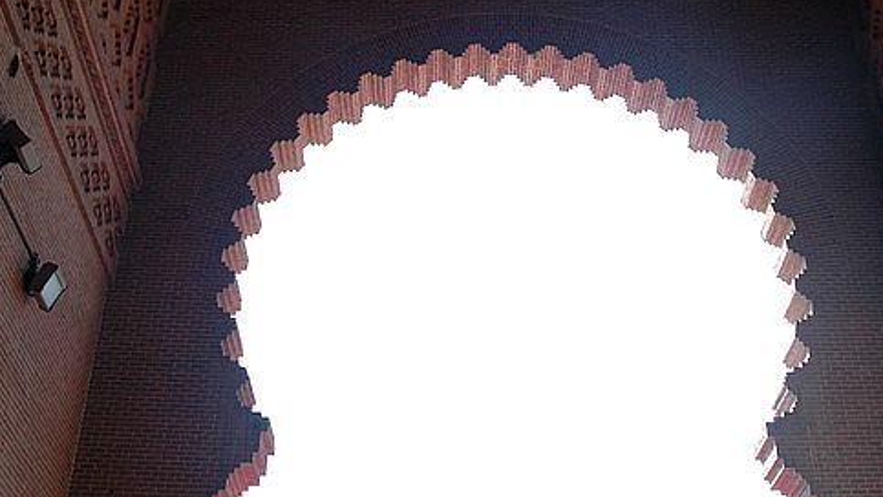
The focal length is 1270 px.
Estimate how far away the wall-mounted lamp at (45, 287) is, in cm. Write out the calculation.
Opposite edges: (58, 264), (36, 306)
Real span ≈ 22.0 cm
Span in the image = √((58 − 36)² + (306 − 264)²) = 47 px
Distance = focal length × real span / span in the image = 1270 × 22.0 / 47 = 594.5 cm
